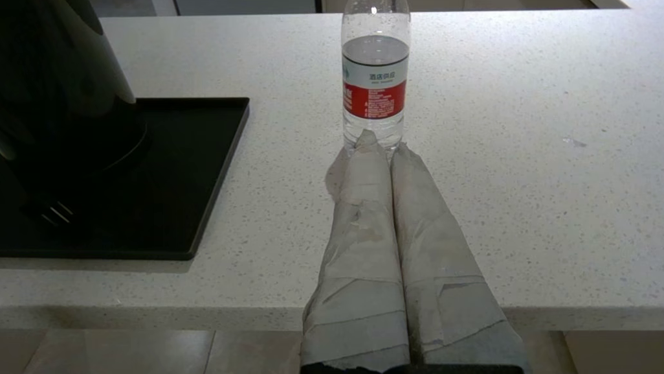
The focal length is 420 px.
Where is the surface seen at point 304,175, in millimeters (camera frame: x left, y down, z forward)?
(27, -11, 432)

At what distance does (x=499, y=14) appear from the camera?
2.302 feet

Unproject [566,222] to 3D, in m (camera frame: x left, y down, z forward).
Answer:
(-0.215, 0.032, 0.365)

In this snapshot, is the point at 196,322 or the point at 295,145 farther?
the point at 295,145

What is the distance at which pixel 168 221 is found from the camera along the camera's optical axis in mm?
390

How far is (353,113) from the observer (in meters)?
0.401

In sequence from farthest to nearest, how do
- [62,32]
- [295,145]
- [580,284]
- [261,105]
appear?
1. [261,105]
2. [295,145]
3. [62,32]
4. [580,284]

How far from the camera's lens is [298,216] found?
39.1 centimetres

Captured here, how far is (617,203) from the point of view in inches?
14.88

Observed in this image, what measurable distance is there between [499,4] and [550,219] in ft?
4.586

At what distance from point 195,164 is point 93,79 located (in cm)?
12.0

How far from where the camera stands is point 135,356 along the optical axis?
3.663 ft

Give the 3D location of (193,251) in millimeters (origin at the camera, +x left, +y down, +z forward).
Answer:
(117, 55, 359)

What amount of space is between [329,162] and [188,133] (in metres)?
0.171

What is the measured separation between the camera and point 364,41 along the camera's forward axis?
0.357 meters

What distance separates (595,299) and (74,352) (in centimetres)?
127.5

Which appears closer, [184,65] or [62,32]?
[62,32]

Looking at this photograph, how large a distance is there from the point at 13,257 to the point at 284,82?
0.355 metres

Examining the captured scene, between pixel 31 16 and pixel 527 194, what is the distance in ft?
1.491

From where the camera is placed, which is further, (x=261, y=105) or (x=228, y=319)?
(x=261, y=105)

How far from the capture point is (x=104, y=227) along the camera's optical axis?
1.279 ft

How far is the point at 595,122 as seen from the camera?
0.468 metres

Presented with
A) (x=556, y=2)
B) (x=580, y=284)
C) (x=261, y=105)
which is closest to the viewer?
(x=580, y=284)
